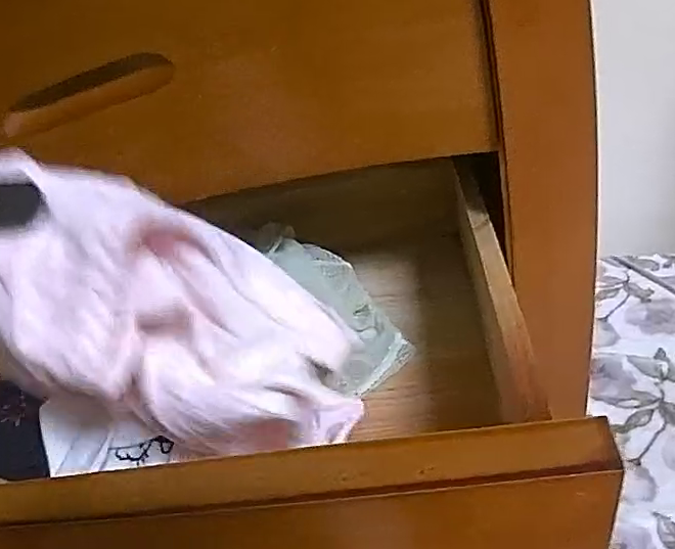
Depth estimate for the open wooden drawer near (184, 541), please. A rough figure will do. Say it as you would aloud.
one hundred fifty-seven millimetres
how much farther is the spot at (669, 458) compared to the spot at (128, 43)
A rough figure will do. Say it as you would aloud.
one hundred fifty-five millimetres
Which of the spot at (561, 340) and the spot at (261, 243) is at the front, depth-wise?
the spot at (561, 340)
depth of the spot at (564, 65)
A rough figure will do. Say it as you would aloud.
two hundred sixty-eight millimetres
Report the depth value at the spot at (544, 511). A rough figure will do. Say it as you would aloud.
one hundred forty-two millimetres
